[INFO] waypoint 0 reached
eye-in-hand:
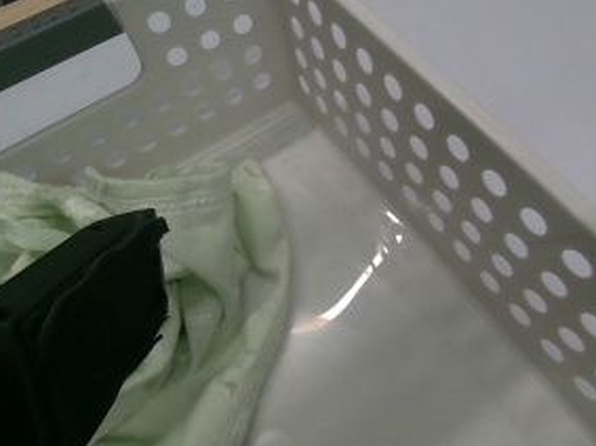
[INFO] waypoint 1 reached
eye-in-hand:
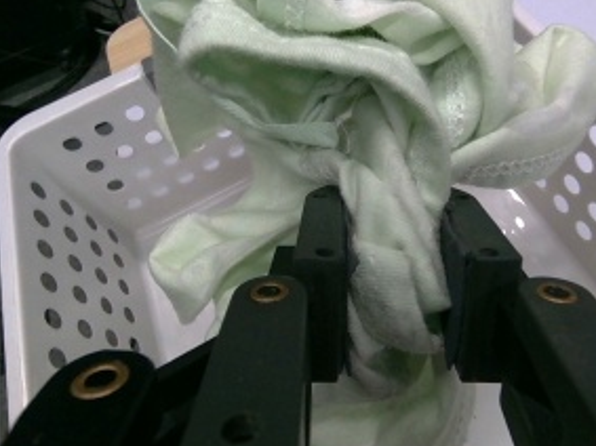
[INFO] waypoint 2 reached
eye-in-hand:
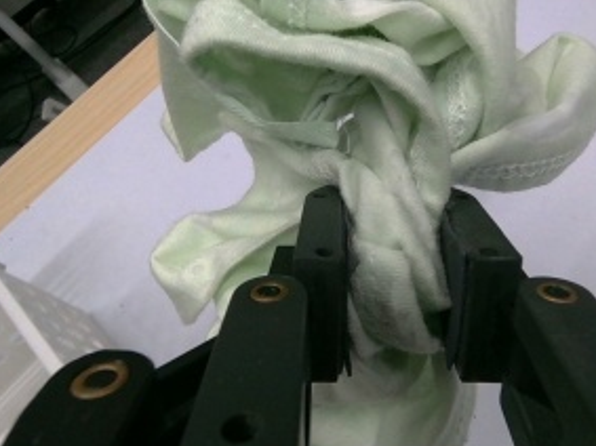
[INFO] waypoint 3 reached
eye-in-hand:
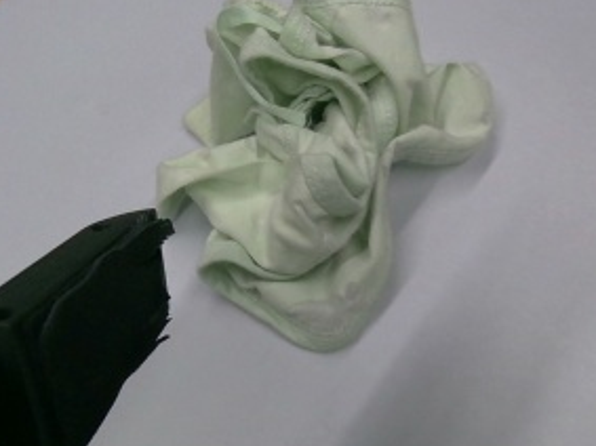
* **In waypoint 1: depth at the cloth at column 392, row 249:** 3.6 in
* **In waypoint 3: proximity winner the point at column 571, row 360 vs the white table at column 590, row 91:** the point at column 571, row 360
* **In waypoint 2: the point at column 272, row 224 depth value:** 4.8 in
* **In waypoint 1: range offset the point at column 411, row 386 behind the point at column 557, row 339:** 1.5 in
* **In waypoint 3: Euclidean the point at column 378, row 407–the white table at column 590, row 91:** 6.9 in
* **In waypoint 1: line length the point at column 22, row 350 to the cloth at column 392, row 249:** 4.8 in
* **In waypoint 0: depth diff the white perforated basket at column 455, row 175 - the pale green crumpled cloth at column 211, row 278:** -0.9 in
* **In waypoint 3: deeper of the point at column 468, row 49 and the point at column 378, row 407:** the point at column 468, row 49
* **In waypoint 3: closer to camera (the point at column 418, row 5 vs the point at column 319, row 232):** the point at column 319, row 232
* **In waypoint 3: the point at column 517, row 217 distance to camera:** 7.0 in
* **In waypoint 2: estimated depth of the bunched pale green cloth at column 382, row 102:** 3.7 in
